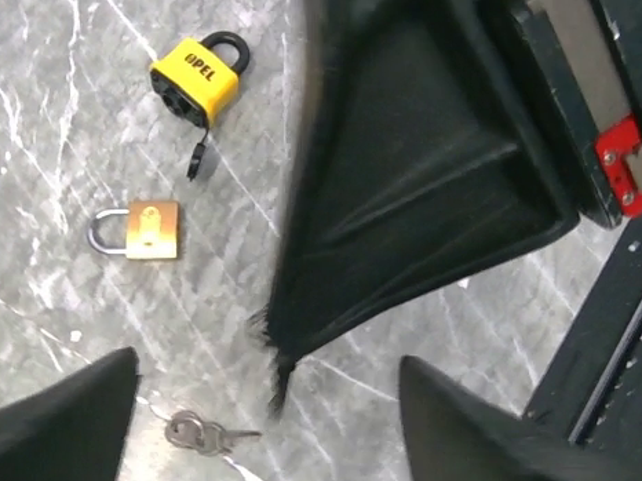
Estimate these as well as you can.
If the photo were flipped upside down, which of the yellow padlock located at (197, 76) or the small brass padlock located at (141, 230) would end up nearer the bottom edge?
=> the yellow padlock
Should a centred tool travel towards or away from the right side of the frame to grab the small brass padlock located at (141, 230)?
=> away from
